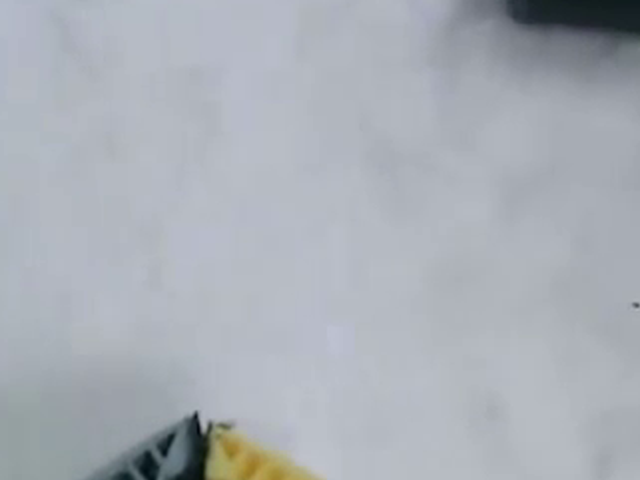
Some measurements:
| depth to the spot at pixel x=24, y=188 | 0.155 m |
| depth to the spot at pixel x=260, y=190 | 0.156 m |
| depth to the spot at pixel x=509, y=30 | 0.165 m |
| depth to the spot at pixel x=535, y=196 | 0.157 m |
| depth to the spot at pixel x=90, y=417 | 0.145 m |
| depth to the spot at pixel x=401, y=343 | 0.150 m |
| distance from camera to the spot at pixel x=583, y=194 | 0.157 m |
